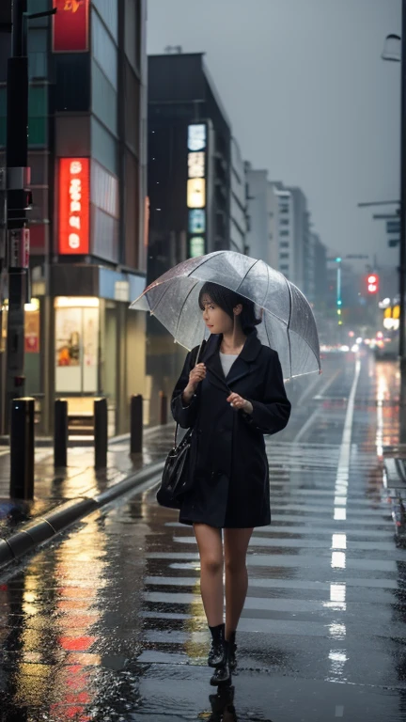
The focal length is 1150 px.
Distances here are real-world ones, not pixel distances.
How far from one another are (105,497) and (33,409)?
1.53 m

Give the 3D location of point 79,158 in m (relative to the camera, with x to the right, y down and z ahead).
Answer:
(-2.75, -4.50, 25.58)

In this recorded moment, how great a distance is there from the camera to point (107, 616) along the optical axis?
23.6ft

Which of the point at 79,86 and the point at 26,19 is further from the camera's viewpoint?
the point at 79,86

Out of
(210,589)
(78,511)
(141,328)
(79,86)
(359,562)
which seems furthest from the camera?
(141,328)

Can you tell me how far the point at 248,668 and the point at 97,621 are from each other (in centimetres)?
138

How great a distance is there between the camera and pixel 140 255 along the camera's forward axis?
3144 centimetres

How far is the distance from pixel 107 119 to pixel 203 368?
2278cm

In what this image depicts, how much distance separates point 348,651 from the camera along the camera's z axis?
6.34 meters

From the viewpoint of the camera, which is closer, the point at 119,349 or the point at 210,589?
the point at 210,589

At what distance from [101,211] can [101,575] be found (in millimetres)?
19211

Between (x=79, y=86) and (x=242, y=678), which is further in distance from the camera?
(x=79, y=86)

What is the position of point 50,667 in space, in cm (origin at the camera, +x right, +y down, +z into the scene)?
(-79, 158, 594)

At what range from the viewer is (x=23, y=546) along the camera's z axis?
9562 millimetres

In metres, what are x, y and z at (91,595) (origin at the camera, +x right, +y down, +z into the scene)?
(-0.76, 1.60, 7.84)

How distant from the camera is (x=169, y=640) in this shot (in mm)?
6531

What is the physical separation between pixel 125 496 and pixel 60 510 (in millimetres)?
2410

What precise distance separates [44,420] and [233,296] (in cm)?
1974

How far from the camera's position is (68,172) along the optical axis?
25531mm

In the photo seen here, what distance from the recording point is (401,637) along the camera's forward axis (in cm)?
671

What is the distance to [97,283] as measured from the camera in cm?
2559

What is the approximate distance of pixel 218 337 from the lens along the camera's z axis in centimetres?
604

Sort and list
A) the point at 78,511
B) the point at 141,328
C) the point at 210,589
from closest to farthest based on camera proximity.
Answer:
the point at 210,589 → the point at 78,511 → the point at 141,328
